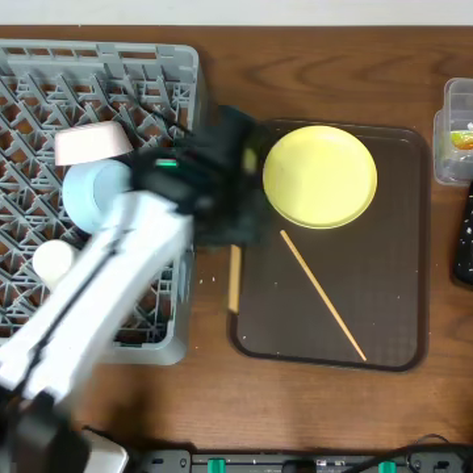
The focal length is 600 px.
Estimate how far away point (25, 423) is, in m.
0.397
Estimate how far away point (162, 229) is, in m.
0.487
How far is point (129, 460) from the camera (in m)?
0.688
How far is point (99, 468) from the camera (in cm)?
61.9
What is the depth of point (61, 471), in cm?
43.4
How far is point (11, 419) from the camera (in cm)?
46.0
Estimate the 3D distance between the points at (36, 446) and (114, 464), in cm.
28.5
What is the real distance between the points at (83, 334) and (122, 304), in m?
0.049
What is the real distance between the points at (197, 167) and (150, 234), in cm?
7.9
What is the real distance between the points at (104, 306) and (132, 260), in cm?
4.3
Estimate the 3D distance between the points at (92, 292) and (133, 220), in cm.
6.9
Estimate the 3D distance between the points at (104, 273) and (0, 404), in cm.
13.6
